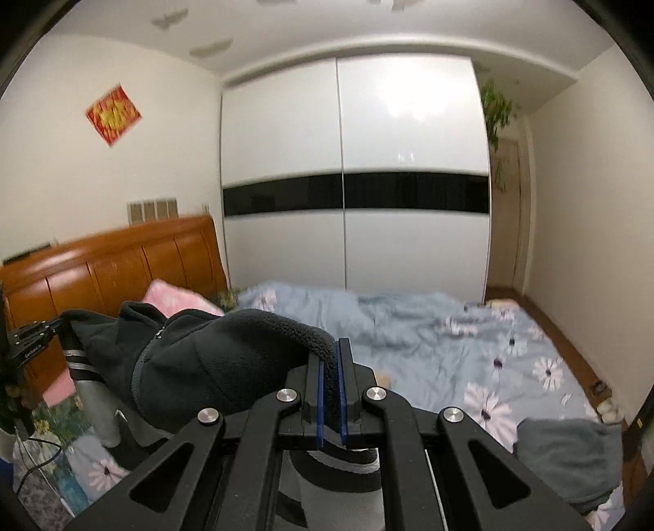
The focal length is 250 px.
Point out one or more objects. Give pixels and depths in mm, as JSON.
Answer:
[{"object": "light blue floral duvet", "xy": [449, 339], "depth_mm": 903}]

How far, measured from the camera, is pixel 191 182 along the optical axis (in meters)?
1.552

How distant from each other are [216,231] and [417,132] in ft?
5.356

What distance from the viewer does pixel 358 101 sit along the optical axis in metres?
1.415

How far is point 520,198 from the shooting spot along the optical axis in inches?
89.22

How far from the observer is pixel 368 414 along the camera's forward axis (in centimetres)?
7.4

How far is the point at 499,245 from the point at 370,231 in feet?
6.739

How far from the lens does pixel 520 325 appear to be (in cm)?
90.6

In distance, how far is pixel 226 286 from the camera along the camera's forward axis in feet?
5.813

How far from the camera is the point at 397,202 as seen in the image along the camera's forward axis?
154.9 cm

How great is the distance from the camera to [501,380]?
24.95 inches

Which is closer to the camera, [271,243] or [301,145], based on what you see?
[301,145]

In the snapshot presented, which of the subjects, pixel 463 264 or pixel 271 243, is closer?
pixel 463 264

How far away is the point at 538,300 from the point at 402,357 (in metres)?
2.770

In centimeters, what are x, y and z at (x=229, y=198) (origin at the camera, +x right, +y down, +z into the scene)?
(-84.6, -71.4, 201.7)

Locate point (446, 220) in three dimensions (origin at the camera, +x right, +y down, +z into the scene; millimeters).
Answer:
(773, -381, 1460)

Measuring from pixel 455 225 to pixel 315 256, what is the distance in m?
1.022

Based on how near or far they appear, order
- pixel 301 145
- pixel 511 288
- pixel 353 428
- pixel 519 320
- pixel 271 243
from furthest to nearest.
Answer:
pixel 511 288
pixel 271 243
pixel 301 145
pixel 519 320
pixel 353 428
